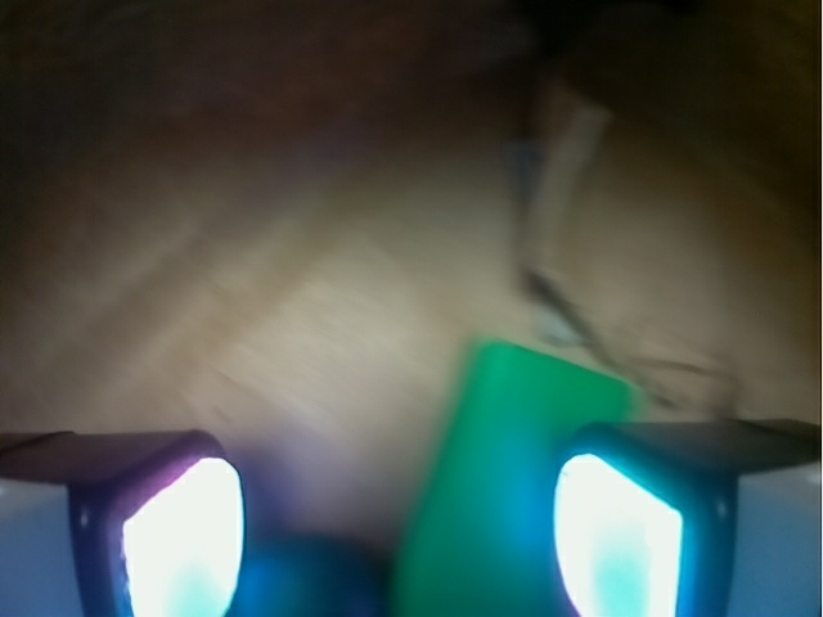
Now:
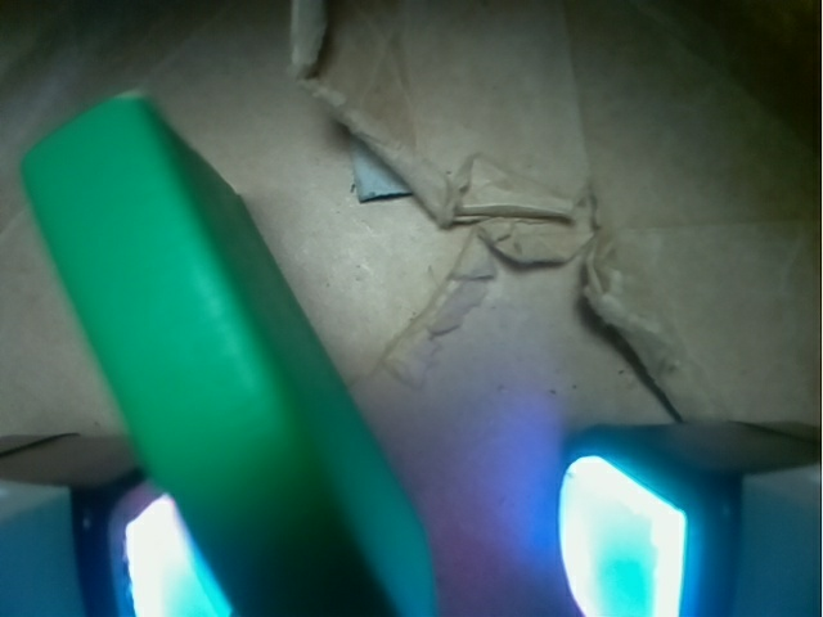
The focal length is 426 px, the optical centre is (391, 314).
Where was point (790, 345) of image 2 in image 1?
out of view
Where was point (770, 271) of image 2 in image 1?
out of view
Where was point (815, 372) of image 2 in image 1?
out of view
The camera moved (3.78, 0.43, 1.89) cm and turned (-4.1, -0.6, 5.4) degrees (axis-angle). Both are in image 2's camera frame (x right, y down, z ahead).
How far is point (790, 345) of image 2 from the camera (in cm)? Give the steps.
In image 1: out of view, so can't triangulate
Depth ≈ 6.3 cm
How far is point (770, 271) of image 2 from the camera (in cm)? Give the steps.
In image 1: out of view, so can't triangulate
Depth ≈ 6.5 cm
